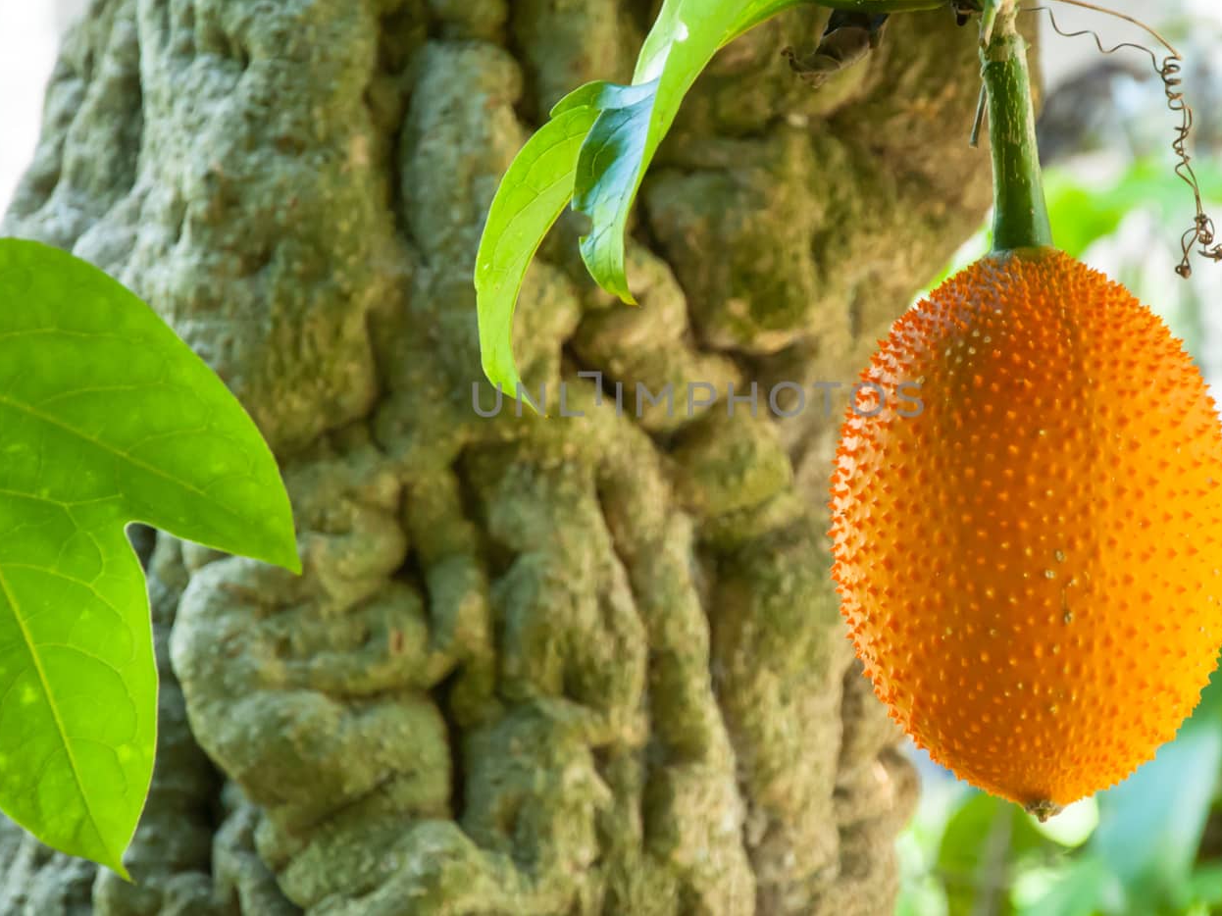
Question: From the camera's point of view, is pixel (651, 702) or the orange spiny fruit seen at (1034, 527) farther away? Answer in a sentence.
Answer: Pixel (651, 702), it's more distant.

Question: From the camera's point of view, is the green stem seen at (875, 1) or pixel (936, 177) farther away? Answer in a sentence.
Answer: Pixel (936, 177), it's more distant.

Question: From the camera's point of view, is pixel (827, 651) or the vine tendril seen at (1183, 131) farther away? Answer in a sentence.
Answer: Pixel (827, 651), it's more distant.

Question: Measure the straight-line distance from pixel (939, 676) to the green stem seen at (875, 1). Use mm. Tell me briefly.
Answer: ~157 millimeters

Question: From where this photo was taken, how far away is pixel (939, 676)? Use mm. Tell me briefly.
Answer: Maybe 512 millimeters.

